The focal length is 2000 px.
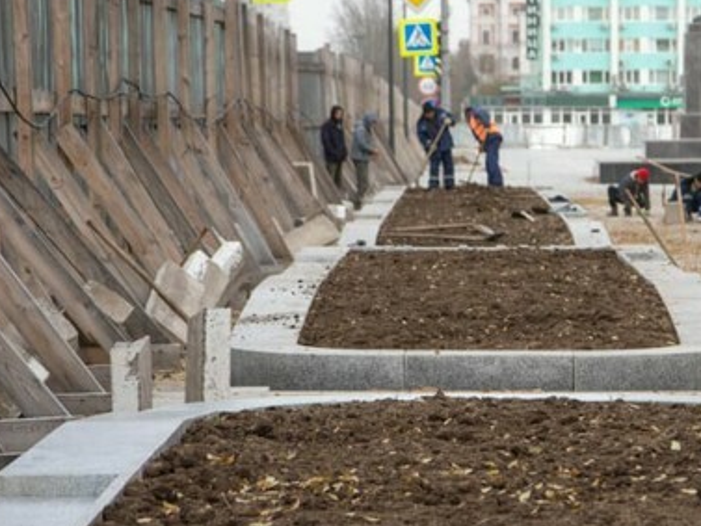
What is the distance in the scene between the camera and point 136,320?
13.0m

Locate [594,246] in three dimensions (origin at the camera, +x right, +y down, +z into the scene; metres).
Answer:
(2.27, -0.15, 18.57)

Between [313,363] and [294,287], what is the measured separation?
124 inches

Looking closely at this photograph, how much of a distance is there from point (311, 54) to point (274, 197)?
12.1 m

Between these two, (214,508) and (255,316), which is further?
(255,316)

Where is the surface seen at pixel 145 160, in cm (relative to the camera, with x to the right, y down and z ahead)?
(-176, -89, 1758)

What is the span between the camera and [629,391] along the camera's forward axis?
10560mm

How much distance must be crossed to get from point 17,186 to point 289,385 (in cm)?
272

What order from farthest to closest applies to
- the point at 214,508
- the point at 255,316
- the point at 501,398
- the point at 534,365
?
the point at 255,316 > the point at 534,365 > the point at 501,398 > the point at 214,508

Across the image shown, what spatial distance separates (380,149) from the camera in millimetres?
41572

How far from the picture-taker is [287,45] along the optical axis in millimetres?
30561

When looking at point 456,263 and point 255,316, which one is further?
point 456,263

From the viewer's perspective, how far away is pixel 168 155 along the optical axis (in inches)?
741

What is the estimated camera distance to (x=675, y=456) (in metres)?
7.18

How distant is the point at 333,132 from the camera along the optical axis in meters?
32.9

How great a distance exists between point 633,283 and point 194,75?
8967mm

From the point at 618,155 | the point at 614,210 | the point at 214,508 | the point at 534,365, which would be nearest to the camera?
the point at 214,508

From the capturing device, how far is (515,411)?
8273 mm

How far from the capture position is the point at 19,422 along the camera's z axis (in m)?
9.43

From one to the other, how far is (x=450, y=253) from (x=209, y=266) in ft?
14.2

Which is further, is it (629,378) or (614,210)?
(614,210)

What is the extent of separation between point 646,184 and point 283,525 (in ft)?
85.1

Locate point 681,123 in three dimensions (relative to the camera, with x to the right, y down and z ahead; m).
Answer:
(8.02, -3.39, 48.09)
